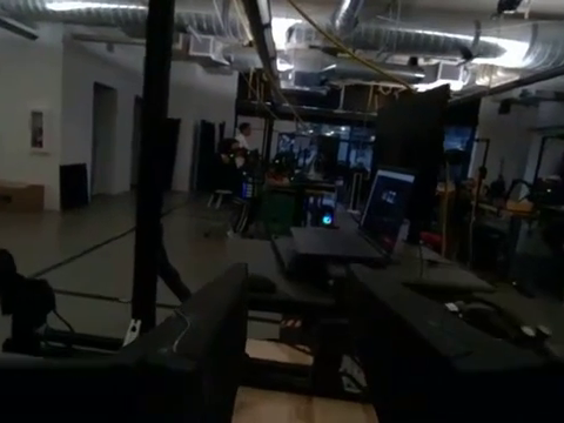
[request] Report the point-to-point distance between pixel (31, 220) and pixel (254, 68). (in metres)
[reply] approx. 3.72 m
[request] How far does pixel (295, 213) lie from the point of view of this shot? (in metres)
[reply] approx. 3.98 m
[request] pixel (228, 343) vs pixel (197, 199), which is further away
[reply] pixel (197, 199)
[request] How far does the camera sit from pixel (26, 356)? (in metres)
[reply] approx. 0.71 m
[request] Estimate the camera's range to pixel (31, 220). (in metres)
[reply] approx. 4.60 m
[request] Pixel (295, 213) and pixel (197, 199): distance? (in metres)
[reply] approx. 2.24 m
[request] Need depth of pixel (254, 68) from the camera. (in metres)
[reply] approx. 5.71 m
